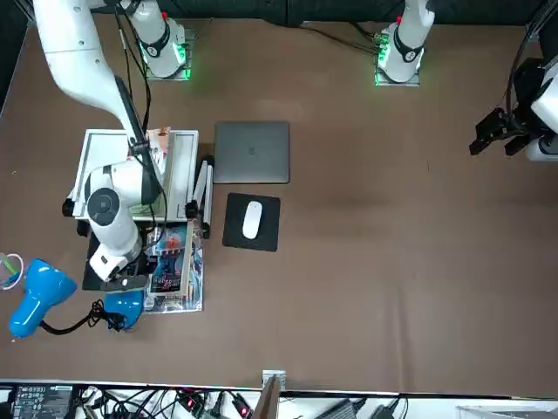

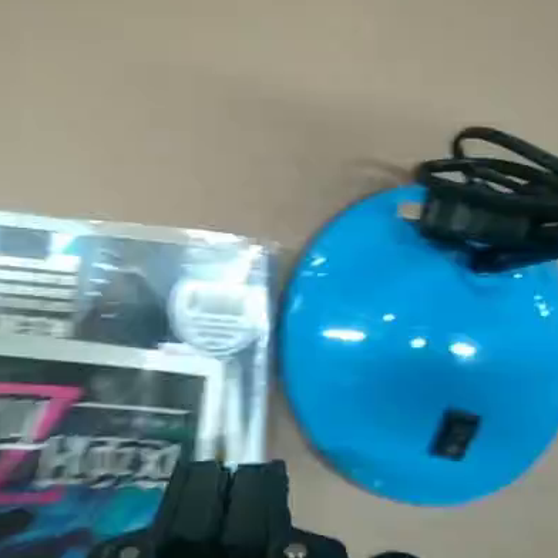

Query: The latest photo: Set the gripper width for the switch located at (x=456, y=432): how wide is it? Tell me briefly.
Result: Just about 14 millimeters.
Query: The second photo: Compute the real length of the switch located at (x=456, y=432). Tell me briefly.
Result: Probably 21 millimeters.
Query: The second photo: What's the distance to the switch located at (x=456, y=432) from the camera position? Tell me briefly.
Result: Maybe 208 millimeters.
